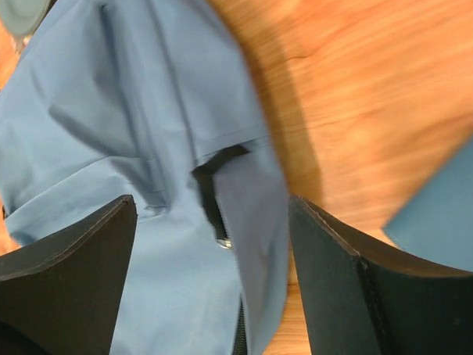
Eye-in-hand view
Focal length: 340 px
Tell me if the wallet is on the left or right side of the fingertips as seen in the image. right
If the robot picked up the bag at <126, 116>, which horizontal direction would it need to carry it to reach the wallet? right
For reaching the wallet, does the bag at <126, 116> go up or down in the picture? down
